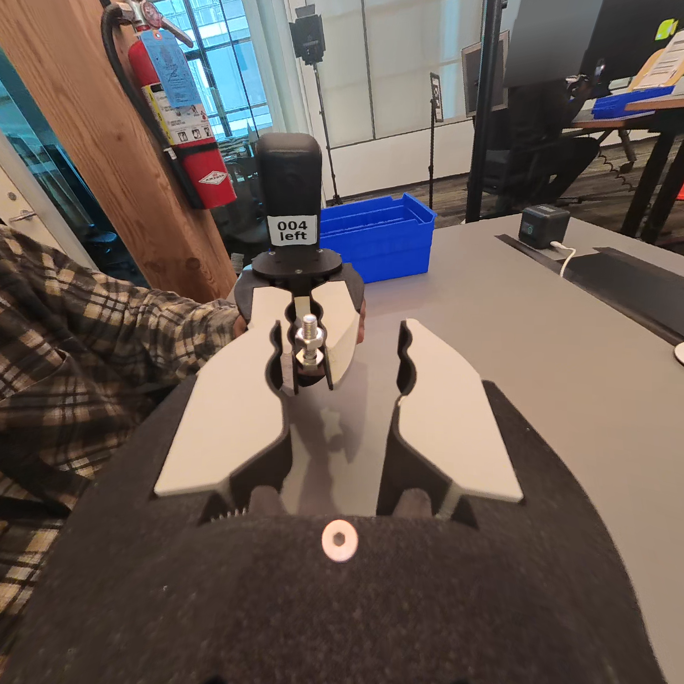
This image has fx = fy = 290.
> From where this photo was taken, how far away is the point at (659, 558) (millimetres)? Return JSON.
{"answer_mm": 175}
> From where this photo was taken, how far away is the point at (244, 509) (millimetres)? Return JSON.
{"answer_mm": 67}
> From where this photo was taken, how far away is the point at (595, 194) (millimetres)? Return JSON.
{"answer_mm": 2960}
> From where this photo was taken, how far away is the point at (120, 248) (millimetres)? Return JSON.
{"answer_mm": 2891}
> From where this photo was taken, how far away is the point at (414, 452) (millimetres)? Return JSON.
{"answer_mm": 68}
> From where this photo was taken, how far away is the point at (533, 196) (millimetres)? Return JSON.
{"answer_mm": 2235}
